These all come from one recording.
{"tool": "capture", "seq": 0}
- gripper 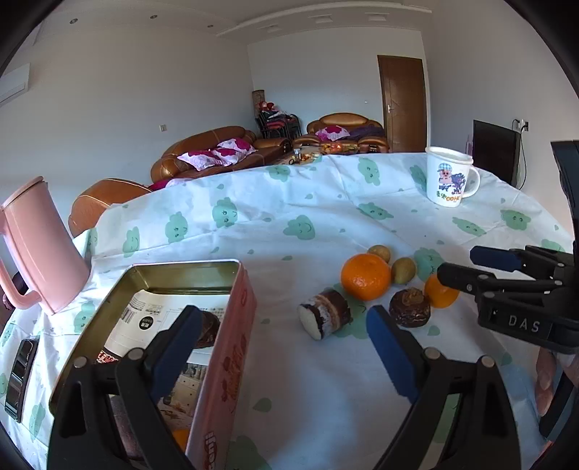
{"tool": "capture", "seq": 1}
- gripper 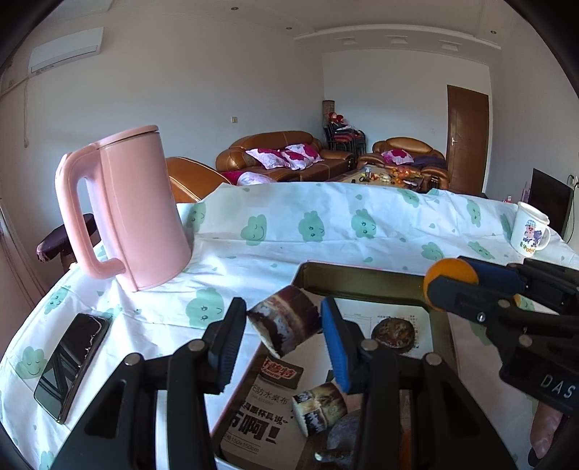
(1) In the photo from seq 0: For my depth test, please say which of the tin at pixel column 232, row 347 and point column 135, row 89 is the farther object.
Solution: Point column 135, row 89
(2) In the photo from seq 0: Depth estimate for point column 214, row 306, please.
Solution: 0.209 m
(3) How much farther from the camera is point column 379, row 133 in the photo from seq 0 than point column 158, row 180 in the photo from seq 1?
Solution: 2.756 m
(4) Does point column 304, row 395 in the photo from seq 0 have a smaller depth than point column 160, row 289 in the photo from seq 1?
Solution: Yes
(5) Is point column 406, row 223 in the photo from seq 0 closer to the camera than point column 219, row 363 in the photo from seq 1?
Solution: No
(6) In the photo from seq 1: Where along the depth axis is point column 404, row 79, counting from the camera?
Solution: 2.786 m
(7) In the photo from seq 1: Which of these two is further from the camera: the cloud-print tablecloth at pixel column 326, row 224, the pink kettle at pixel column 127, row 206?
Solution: The cloud-print tablecloth
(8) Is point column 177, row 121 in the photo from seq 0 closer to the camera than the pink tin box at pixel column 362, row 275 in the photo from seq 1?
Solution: No
